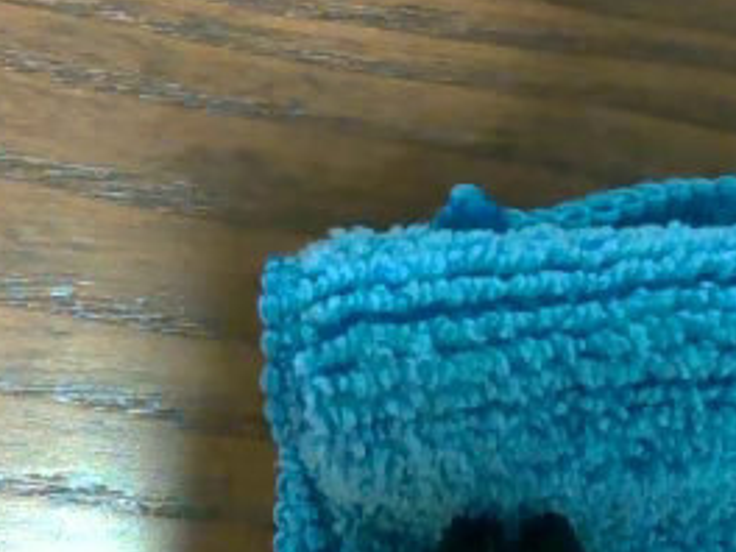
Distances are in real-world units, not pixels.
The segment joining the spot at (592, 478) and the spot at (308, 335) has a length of 3.1 cm.
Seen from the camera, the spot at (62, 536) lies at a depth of 10.1 cm.
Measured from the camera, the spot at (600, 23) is 9.6 cm away.
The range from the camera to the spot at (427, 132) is 9.8 cm.
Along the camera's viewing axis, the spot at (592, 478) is 8.7 cm out.
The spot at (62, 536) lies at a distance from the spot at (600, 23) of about 7.9 cm.
